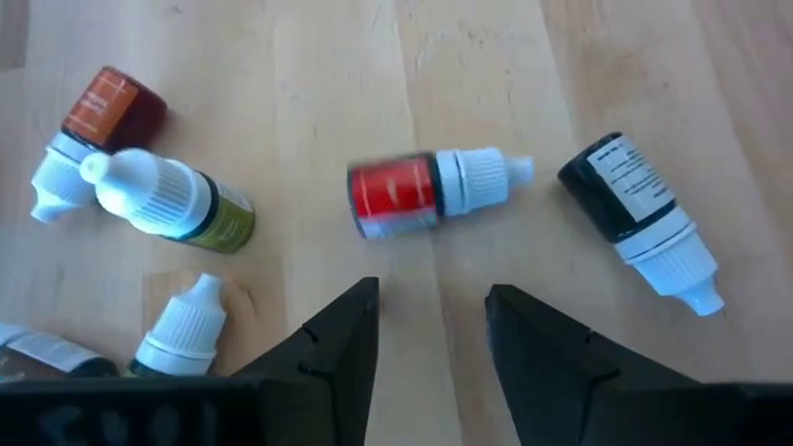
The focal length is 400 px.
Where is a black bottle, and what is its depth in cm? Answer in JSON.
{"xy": [635, 213], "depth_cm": 9.8}
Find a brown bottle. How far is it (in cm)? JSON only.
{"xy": [102, 124], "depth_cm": 11.8}
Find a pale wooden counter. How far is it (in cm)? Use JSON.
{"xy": [497, 50], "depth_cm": 13.5}
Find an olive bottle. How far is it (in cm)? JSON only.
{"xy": [174, 203], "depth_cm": 9.0}
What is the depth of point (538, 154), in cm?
12.5
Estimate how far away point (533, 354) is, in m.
0.078
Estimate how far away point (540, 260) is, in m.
0.118
